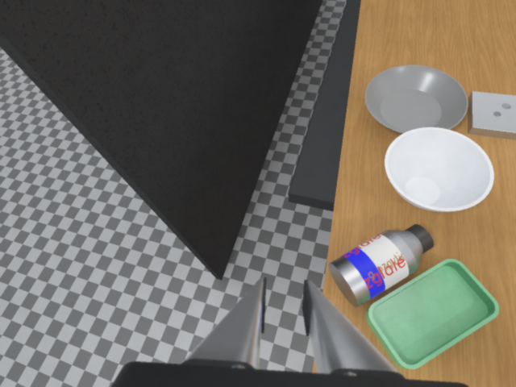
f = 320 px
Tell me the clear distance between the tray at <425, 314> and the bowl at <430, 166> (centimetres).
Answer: 5.0
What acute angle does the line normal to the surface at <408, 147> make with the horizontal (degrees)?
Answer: 29
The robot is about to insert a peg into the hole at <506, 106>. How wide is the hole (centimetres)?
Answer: 1.1
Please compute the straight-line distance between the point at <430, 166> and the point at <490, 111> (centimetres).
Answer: 12.7
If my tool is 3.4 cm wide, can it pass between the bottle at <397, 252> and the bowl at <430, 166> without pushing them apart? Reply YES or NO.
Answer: NO
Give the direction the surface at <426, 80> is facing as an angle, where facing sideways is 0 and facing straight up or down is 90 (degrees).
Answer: 47
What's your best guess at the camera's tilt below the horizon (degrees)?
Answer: 60
